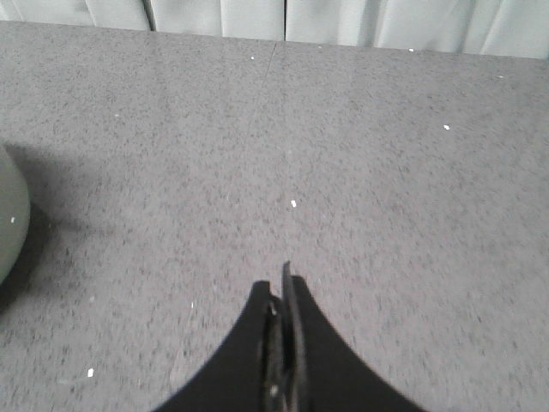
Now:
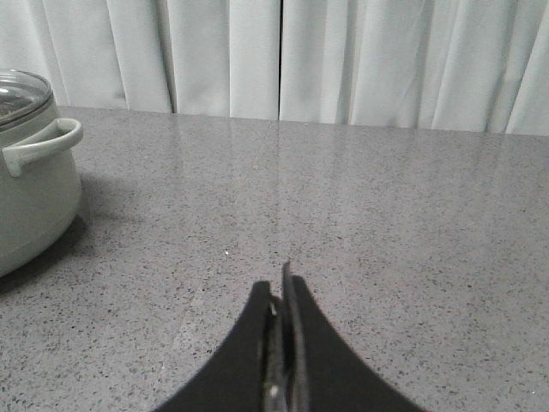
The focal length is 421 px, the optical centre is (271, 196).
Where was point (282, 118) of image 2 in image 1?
[289, 39]
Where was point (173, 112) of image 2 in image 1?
[151, 29]
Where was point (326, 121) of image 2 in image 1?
[345, 42]
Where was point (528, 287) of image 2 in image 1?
out of view
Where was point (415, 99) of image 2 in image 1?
[465, 16]
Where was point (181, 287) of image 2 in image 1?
[157, 353]
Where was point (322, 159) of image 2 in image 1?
[337, 114]
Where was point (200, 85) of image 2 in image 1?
out of view
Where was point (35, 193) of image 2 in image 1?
out of view
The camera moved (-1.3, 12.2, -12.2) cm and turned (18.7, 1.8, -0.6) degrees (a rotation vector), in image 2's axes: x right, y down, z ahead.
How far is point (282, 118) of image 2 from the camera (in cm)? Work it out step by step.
Same point in image 1: (289, 39)
Lens distortion: small
Without the rotation = (289, 39) rotated by (-18.7, -1.8, 0.6) degrees = (276, 183)
Shift in y = 183 - 118 = 65 px
Pixels from centre = 183 - 196 = -13 px
Depth = (focal length * move down - pixels from centre * move ahead) / shift = (421 * 12.2 - (-13) * (-12.2)) / 65 = (5136.2 - 158.6) / 65 = 4977.6 / 65 = 76.6 cm
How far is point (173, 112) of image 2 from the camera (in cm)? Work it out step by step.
Same point in image 1: (151, 29)
Lens distortion: small
Without the rotation = (151, 29) rotated by (-18.7, -1.8, 0.6) degrees = (146, 172)
Shift in y = 172 - 112 = 60 px
Pixels from centre = 172 - 196 = -24 px
Depth = (focal length * move down - pixels from centre * move ahead) / shift = (421 * 12.2 - (-24) * (-12.2)) / 60 = (5136.2 - 292.8) / 60 = 4843.4 / 60 = 80.7 cm
